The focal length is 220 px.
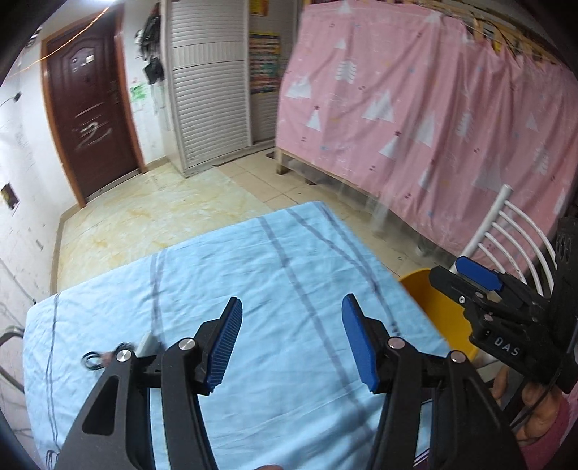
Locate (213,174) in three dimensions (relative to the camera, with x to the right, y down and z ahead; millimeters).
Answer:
(-696, -652, 1858)

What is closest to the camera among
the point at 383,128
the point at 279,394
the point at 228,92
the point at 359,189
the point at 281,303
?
the point at 279,394

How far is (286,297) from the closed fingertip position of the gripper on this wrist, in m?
0.11

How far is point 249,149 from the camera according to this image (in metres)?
2.10

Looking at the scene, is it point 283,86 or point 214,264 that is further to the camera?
point 283,86

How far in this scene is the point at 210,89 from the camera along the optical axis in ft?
4.71

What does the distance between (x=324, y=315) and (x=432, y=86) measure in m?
1.26

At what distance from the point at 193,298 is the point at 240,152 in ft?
6.94

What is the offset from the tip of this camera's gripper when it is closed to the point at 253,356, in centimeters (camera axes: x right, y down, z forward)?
(-3.5, 6.9, 5.8)

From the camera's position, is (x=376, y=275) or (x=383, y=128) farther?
(x=383, y=128)

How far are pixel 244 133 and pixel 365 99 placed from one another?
4.241 feet

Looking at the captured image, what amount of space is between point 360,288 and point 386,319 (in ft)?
0.16

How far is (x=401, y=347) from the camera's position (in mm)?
71

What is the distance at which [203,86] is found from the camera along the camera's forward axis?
54.08 inches

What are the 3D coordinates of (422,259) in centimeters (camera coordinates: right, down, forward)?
(83.9, 8.2, 122.8)

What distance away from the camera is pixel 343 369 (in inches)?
7.15

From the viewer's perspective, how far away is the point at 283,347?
19.6 cm

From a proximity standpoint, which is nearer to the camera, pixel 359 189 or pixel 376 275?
pixel 376 275

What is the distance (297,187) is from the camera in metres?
1.73

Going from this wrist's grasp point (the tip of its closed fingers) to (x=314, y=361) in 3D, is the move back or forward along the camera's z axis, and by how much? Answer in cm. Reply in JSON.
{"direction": "forward", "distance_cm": 5.7}

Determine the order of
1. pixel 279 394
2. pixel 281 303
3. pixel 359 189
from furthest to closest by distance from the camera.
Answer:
pixel 359 189 > pixel 281 303 > pixel 279 394

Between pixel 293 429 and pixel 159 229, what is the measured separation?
1.55 meters

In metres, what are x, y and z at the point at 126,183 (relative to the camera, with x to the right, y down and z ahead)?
(-1.725, -0.657, 1.798)

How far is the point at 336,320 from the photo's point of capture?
8.59 inches

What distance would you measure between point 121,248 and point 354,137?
5.597 ft

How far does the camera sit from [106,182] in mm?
1703

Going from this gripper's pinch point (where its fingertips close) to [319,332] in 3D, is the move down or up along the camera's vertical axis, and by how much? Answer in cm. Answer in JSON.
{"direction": "down", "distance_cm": 5.1}
